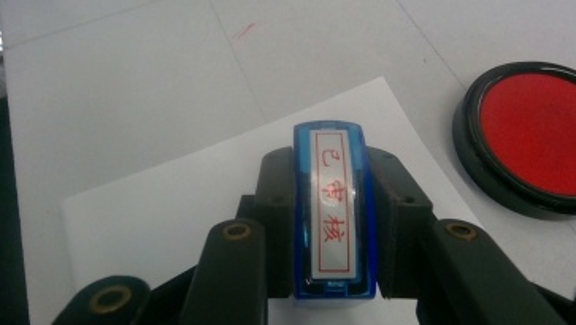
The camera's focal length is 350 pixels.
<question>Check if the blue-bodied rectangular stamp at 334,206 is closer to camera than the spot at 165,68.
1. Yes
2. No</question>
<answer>1.</answer>
